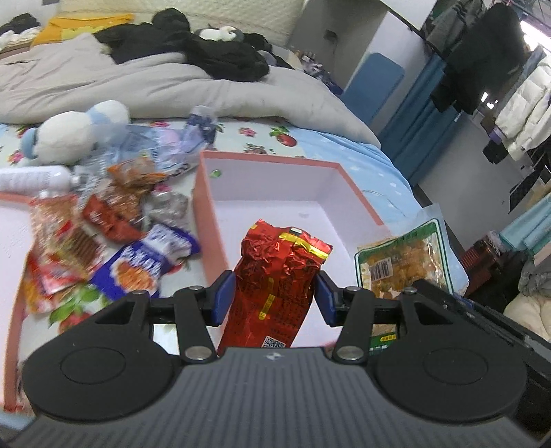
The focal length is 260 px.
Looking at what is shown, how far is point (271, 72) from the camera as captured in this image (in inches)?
39.77

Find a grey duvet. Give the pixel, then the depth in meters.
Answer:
(172, 86), 0.614 meters

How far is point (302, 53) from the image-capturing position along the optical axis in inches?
72.73

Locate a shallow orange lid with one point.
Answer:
(10,241)

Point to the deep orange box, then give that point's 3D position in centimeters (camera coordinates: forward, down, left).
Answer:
(276, 160), at (49.3, -10.8, -0.2)

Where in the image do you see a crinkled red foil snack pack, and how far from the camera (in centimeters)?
[279,279], 14.3 centimeters

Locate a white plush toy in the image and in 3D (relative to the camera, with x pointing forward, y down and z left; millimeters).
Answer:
(69, 134), at (350, -153, 385)

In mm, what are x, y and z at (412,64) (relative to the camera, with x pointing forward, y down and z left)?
(1743, -1346, -1220)

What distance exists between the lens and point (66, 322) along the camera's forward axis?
0.811ft

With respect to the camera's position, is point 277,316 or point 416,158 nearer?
point 277,316

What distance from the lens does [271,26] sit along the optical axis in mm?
1585

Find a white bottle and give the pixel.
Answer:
(31, 177)

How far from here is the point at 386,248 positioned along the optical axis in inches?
8.95

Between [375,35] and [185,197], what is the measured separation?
1889mm

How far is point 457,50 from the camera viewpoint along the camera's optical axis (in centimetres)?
86.0

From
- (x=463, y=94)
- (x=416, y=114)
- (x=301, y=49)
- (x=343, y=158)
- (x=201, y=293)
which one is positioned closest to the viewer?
(x=201, y=293)

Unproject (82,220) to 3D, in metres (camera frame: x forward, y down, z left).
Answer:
(0.347, 0.006, 0.326)

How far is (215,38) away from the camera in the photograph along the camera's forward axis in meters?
1.187

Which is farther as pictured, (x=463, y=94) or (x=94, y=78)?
(x=463, y=94)

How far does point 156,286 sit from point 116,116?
377 millimetres

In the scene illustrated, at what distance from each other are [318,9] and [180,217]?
2097 millimetres

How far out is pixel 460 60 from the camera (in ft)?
2.885

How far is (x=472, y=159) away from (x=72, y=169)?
250.5cm
